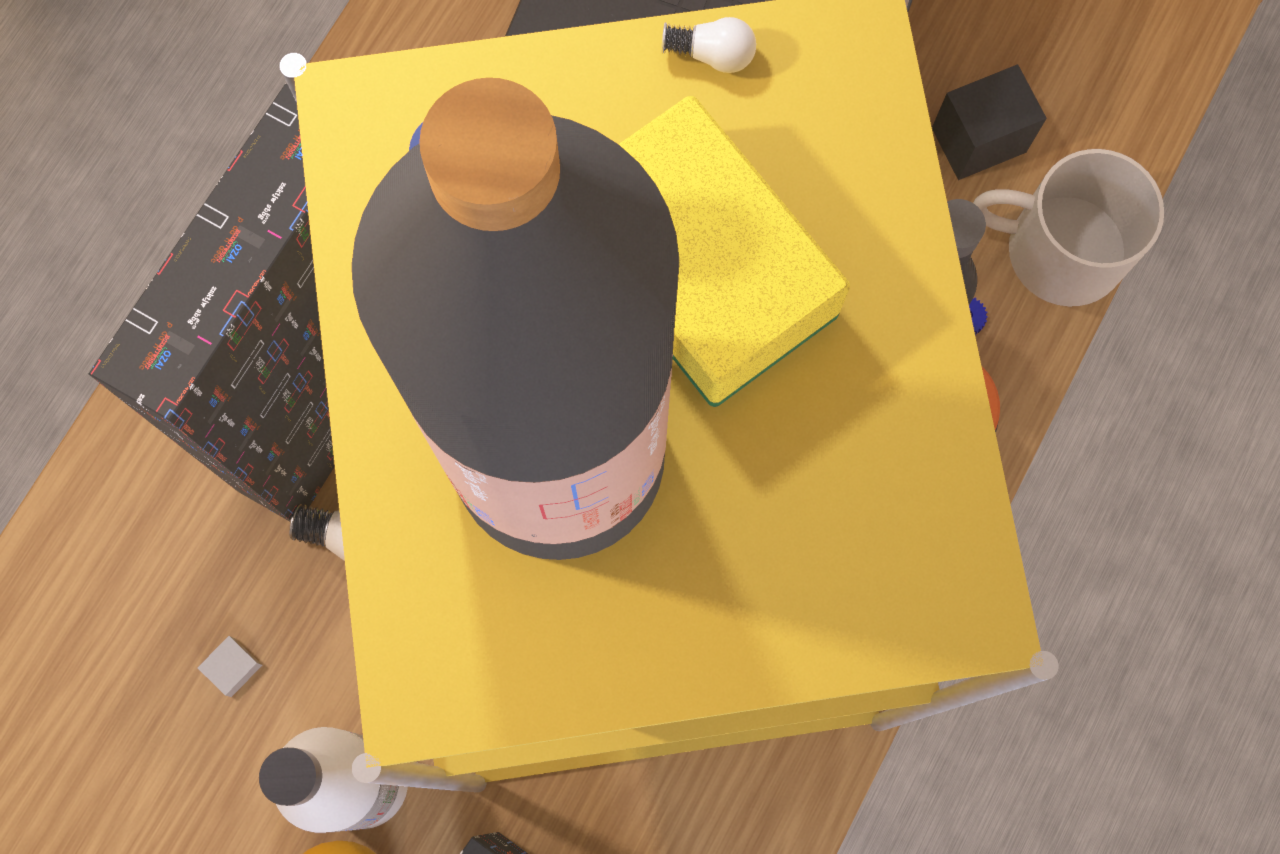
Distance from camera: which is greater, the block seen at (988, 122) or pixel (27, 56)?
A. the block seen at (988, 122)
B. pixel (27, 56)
B
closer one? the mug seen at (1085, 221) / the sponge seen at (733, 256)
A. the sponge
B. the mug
A
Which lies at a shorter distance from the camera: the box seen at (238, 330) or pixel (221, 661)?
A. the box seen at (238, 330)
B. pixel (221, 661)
A
